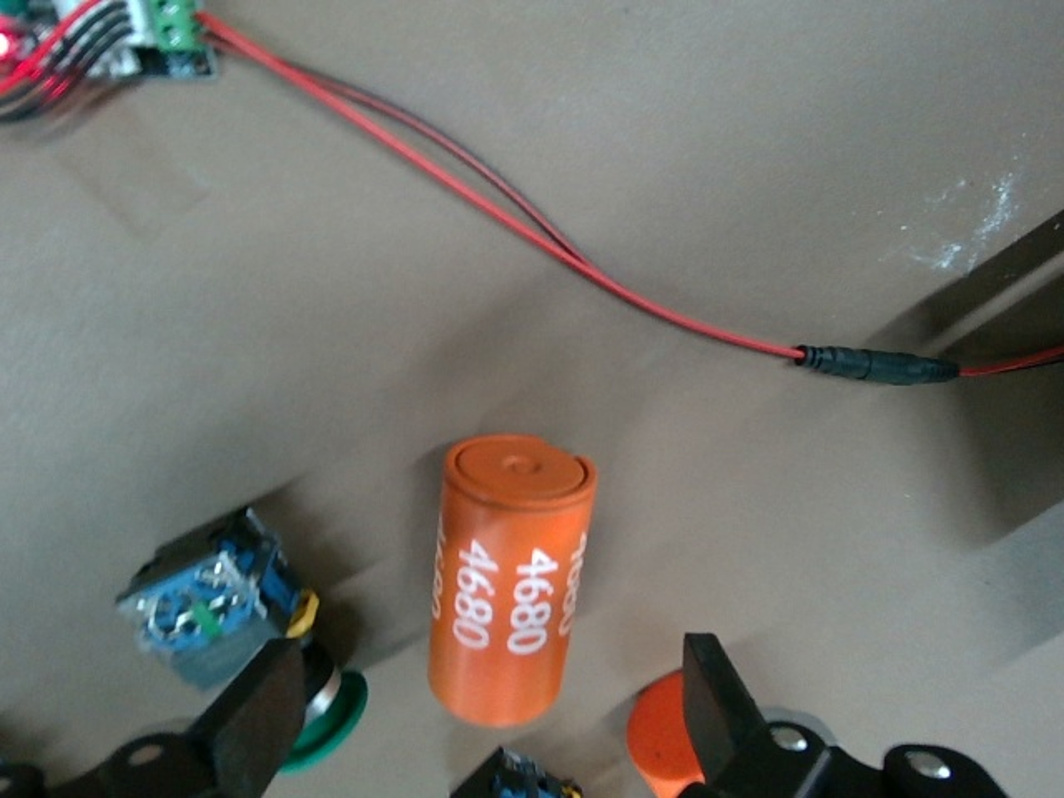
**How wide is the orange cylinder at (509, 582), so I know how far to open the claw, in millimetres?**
Best guess: 41mm.

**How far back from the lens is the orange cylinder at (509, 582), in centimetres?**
Approximately 17.6cm.

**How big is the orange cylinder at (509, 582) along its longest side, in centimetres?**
It's 8.8cm long.

